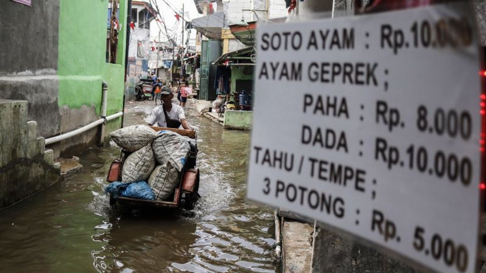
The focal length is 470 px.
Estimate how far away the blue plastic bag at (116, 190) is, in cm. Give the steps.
Edge pixels: (104, 189), (125, 189)
Physical span ≈ 27.7 cm
Apparent span = 125 - 104 = 21 px
Distance from the camera = focal length × physical span / apparent span = 470 × 27.7 / 21 = 620.0 cm
